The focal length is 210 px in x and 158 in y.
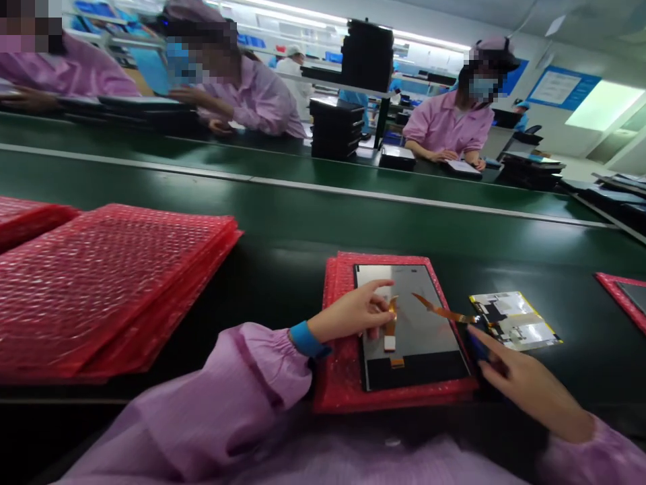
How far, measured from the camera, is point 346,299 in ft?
0.925

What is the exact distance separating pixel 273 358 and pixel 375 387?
0.132 metres

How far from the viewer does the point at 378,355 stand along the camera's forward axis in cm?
27.6

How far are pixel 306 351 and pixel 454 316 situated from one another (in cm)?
20.4

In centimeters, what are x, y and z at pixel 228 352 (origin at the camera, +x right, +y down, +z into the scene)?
(-9.4, 15.2, 26.3)

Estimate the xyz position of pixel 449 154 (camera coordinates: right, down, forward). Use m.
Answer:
(0.616, -0.578, 0.933)

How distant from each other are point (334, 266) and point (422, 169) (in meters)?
1.126

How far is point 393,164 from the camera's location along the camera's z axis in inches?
37.25

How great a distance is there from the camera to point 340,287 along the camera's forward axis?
37.4cm

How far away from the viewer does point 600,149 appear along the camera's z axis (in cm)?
396.1

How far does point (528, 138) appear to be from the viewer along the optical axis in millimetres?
2704

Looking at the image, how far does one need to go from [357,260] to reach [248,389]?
270mm

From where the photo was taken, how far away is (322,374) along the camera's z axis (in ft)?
0.892

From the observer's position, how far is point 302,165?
1347mm

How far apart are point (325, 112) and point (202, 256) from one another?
2.673ft

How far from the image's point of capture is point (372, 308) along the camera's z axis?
1.044 ft

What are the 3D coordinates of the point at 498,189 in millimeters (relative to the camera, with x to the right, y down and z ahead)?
(839, -344, 846)

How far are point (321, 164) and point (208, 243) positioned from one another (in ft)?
2.603
